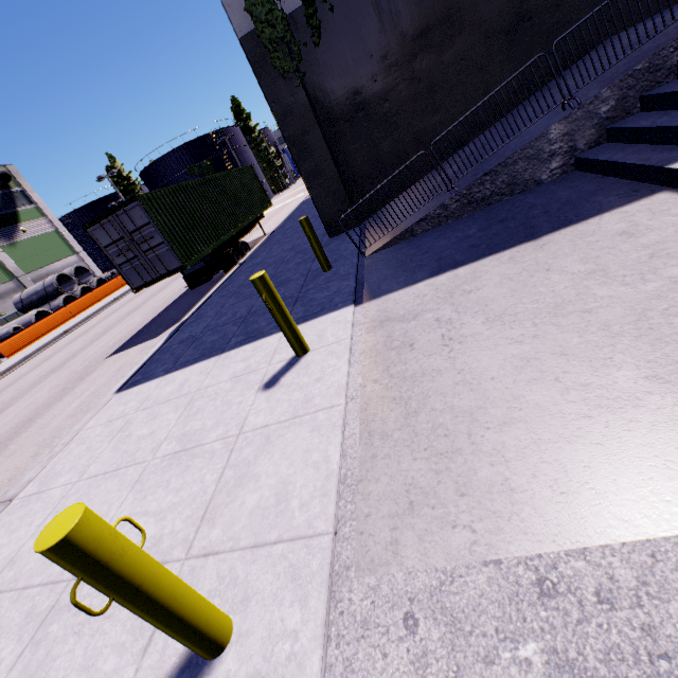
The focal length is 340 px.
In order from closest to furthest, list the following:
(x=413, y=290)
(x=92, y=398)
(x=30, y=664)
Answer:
(x=30, y=664), (x=413, y=290), (x=92, y=398)

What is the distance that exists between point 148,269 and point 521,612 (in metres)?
12.2

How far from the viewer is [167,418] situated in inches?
185

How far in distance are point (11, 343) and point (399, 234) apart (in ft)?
92.1

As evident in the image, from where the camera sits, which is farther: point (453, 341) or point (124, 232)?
point (124, 232)

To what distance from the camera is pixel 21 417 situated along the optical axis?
9.27 metres

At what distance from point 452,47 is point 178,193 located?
9278 mm

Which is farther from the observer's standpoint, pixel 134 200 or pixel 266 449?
pixel 134 200

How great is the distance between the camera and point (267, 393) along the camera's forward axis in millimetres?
4098

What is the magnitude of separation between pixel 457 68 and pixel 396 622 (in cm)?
1048

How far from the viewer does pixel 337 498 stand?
2453 millimetres

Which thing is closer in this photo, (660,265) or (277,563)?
(277,563)

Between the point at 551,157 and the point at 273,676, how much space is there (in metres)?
7.61

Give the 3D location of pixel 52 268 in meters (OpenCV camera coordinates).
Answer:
(-30.70, -7.55, 36.31)

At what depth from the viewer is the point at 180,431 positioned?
167 inches

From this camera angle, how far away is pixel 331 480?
2.60m

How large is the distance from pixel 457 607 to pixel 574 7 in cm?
1130

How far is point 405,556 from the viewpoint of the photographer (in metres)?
1.96

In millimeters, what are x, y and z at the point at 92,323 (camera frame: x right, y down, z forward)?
(-15031, -937, 20688)

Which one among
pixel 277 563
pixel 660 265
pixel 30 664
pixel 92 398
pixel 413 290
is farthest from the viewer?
pixel 92 398

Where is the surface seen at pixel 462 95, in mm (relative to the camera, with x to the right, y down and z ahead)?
(3049, -6006, 8375)

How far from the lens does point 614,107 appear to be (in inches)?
217

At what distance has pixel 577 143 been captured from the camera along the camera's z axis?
5.79 meters
